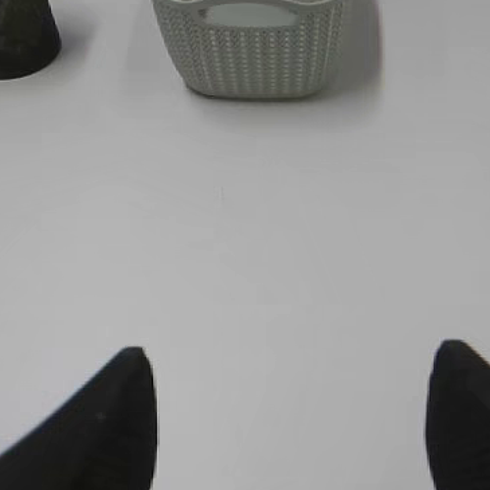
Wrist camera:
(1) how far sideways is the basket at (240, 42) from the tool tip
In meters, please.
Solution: 0.031 left
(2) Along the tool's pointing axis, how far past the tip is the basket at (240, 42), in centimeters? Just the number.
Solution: 38.5
